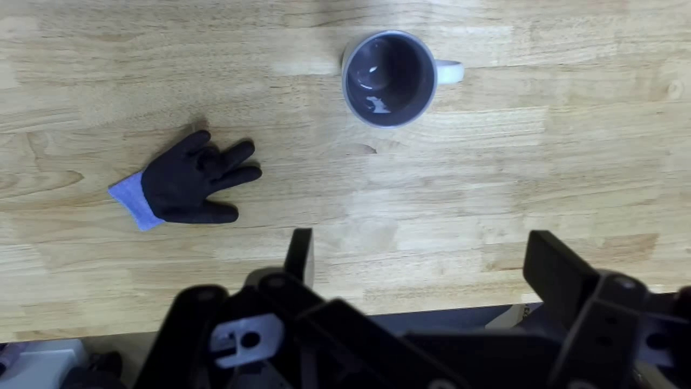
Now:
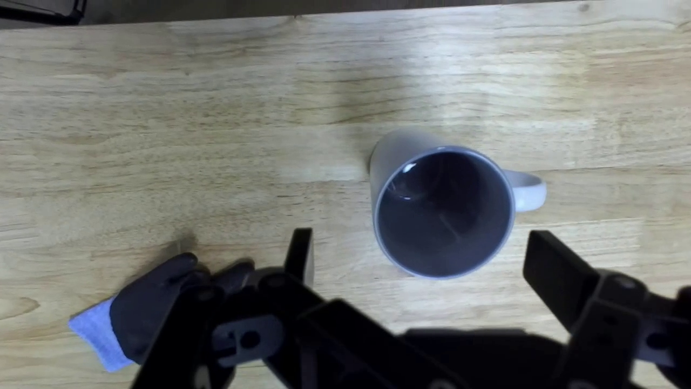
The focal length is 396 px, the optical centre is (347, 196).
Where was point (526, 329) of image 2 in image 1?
[461, 195]
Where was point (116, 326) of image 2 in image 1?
[146, 192]
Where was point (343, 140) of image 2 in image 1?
[321, 40]
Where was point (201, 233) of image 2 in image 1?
[211, 117]
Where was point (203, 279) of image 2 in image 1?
[215, 154]
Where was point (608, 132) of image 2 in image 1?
[522, 36]
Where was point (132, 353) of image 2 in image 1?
[161, 213]
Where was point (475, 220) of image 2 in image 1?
[415, 93]
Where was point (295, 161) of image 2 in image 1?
[284, 57]
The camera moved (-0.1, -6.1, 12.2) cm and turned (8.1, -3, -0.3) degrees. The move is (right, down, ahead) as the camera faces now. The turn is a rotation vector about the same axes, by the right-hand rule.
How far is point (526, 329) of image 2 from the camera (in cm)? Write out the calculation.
In image 1: (461, 195)
Lens distortion: small
Corrected for the turn = (461, 195) rotated by (-8.1, 3, 0.3) degrees = (485, 252)
Parallax in y = 252 - 329 = -77 px
Pixels from centre = 252 - 196 = 56 px
Depth = (focal length * move down - pixels from centre * move ahead) / parallax = (396 * (-6.1) - 56 * 12.2) / (-77) = (-2415.6 - 683.2) / (-77) = -3098.8 / (-77) = 40.2 cm
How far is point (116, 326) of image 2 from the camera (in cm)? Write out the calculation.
In image 1: (146, 192)
Lens distortion: small
Corrected for the turn = (146, 192) rotated by (-8.1, 3, 0.3) degrees = (170, 247)
Parallax in y = 247 - 326 = -79 px
Pixels from centre = 247 - 196 = 51 px
Depth = (focal length * move down - pixels from centre * move ahead) / parallax = (396 * (-6.1) - 51 * 12.2) / (-79) = (-2415.6 - 622.2) / (-79) = -3037.8 / (-79) = 38.5 cm
